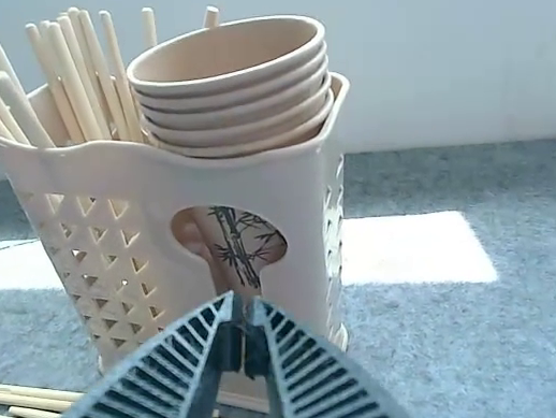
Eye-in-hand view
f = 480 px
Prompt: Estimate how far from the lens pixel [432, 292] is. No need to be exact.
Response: Roughly 32 centimetres.

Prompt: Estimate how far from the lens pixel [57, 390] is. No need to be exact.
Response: Roughly 27 centimetres.

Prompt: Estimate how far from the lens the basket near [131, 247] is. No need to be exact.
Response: Roughly 21 centimetres.

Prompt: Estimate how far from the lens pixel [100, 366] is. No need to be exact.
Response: Roughly 29 centimetres.

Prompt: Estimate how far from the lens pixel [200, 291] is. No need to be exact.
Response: Roughly 22 centimetres.

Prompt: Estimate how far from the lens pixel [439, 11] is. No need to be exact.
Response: Roughly 41 centimetres.

